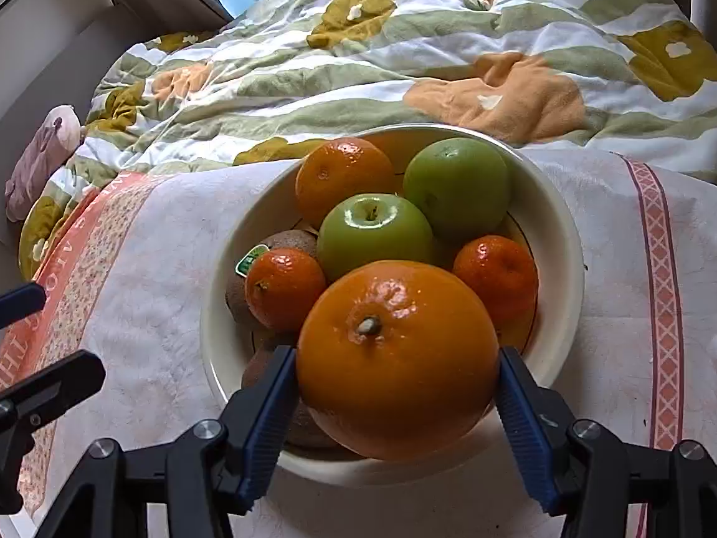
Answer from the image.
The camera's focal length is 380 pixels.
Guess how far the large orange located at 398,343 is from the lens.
Maybe 91 mm.
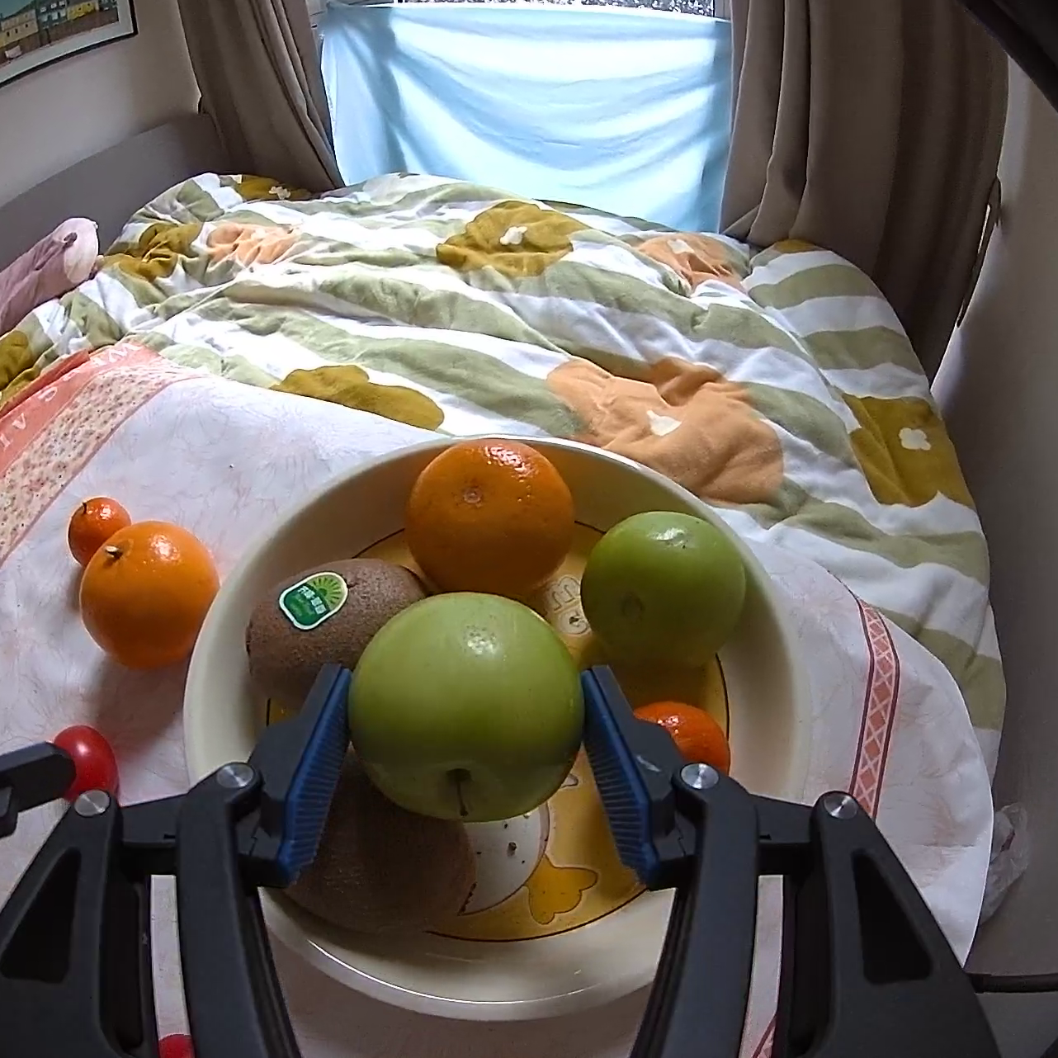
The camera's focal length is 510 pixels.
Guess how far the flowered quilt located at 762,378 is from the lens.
Maybe 510 mm.
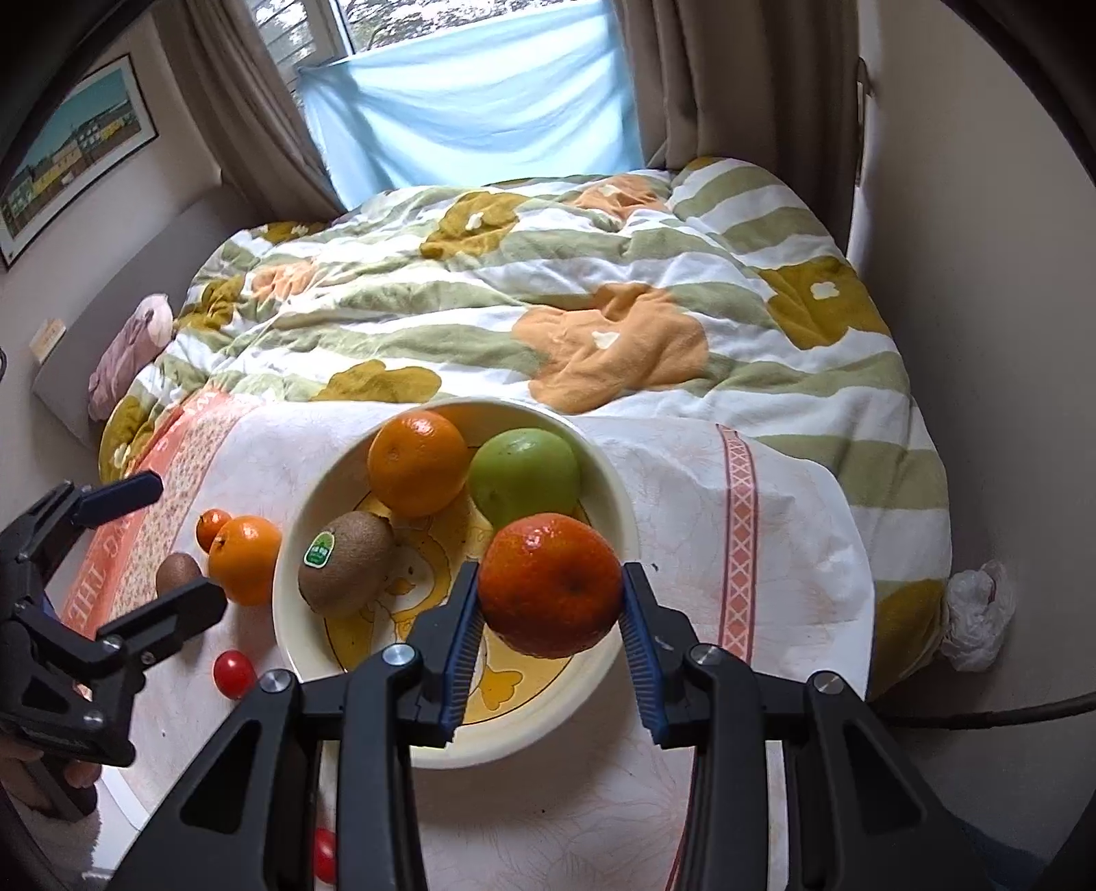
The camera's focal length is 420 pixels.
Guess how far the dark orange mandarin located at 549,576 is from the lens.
Maybe 96 mm.
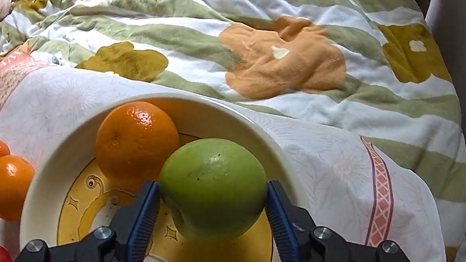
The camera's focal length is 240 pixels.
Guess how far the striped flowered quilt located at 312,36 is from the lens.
Maybe 466 mm.
